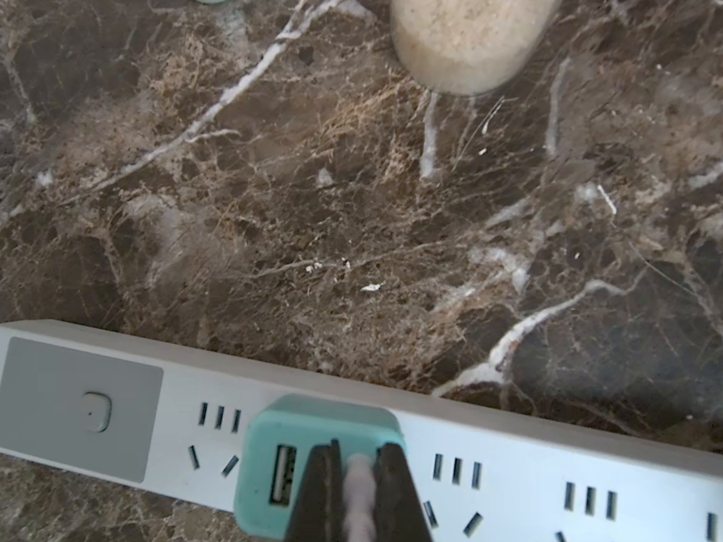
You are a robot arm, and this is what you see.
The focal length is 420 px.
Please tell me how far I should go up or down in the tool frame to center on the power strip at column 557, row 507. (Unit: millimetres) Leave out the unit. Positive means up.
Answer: -48
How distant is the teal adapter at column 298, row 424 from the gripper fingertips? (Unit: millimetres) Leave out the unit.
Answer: 19
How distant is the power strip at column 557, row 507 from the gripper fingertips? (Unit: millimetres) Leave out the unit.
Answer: 84
